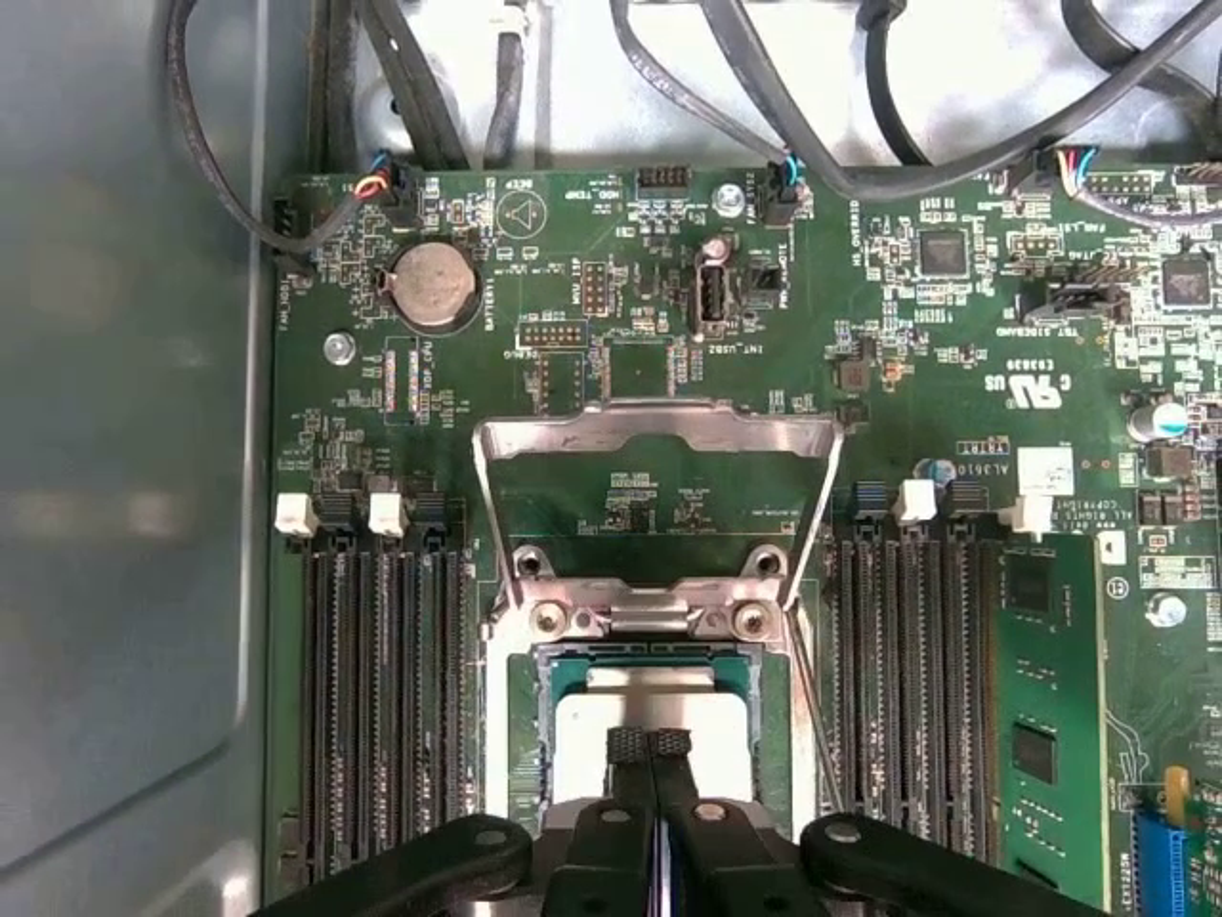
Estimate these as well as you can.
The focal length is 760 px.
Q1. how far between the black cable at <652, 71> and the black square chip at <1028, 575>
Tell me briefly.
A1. Somewhere around 12.6 centimeters.

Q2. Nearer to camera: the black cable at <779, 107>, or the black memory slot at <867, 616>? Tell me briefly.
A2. Pretty sure it's the black cable.

